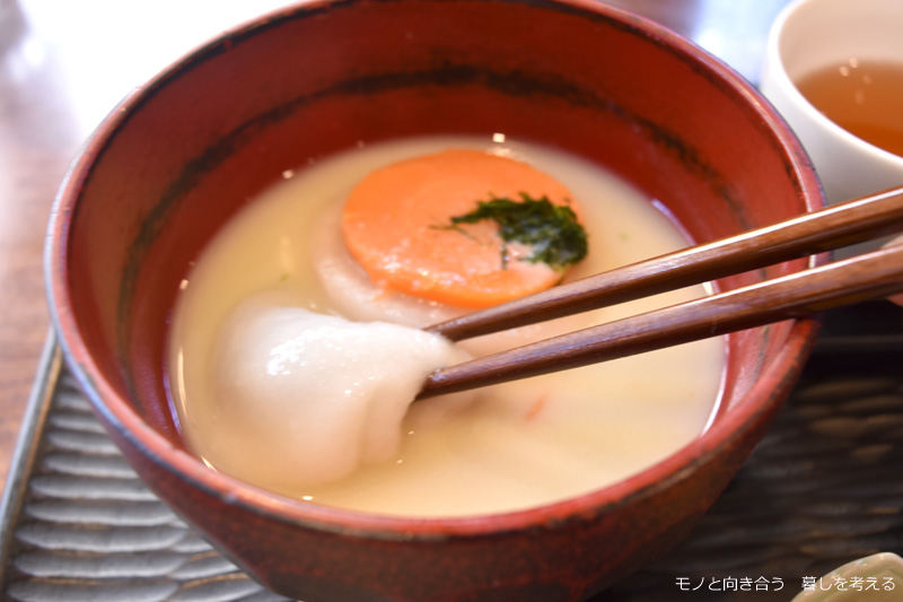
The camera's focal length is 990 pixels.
Operator: Could you check if the carrot slice is closer to the camera than 100 millimeters? Yes or no?
Robot: No.
Operator: Guess how far the green herb garnish is from the lens.
Robot: Its depth is about 161 millimeters.
Operator: Determine the distance from the green herb garnish @ (534, 228) to the carrot slice @ (426, 233).
Robot: It's about 18 millimeters.
Operator: What's the depth of the point at (108, 476) in this frame?
Robot: Roughly 145 millimeters.
Operator: Find the distance between the point at (389, 233) and the camera.
Robot: Looks like 161 millimeters.
Operator: Depth to the point at (514, 495), please.
Robot: Roughly 134 millimeters from the viewpoint.
Operator: How far is the point at (555, 98) from me, looking through this camera?
Robot: About 172 millimeters from the camera.
Operator: How far does the point at (514, 495) sit from the point at (108, 476)?
Robot: It's about 60 millimeters.
